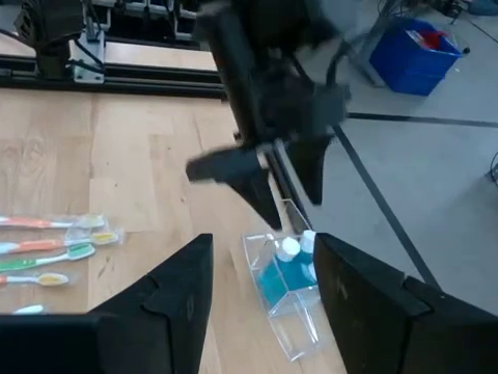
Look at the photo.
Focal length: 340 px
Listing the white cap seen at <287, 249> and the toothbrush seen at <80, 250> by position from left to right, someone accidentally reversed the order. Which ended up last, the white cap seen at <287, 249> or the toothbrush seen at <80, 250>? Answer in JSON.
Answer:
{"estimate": "the toothbrush"}
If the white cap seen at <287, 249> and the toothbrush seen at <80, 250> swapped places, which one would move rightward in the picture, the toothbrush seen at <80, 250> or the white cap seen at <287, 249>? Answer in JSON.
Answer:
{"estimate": "the toothbrush"}
